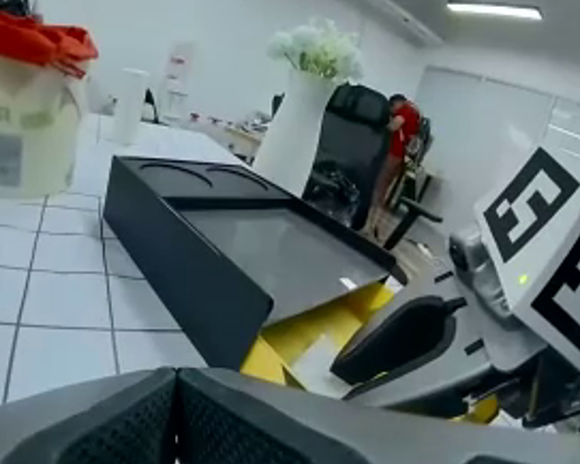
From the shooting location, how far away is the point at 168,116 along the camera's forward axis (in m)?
3.325

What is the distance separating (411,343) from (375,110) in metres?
1.581

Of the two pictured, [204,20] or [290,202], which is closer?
[290,202]

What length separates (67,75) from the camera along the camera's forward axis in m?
0.270

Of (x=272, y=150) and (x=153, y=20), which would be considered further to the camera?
(x=153, y=20)

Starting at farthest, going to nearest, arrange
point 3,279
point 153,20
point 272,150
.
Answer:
point 153,20, point 272,150, point 3,279

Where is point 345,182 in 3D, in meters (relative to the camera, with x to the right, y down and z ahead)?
(0.274, -0.236, 1.626)

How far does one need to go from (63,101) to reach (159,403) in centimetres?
35.4

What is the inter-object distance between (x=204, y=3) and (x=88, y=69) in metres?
3.737

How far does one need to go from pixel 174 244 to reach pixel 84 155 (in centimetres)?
40.5

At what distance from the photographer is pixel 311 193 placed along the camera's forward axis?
59.51 inches

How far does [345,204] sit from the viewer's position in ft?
5.442

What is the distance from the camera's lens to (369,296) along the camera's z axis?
1.173ft

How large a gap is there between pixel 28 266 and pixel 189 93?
3768mm

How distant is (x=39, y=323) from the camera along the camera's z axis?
0.174 meters

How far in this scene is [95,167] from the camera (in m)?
0.456

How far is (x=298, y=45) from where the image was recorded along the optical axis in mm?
425

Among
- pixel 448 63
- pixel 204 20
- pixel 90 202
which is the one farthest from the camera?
pixel 448 63

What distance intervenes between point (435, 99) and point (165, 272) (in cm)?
596.8

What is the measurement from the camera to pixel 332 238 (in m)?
0.376

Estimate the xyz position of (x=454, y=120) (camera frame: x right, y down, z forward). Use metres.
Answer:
(2.601, -1.628, 4.936)

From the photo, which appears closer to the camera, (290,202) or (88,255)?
(88,255)

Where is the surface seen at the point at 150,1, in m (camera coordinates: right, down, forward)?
(-1.324, -2.528, 2.760)
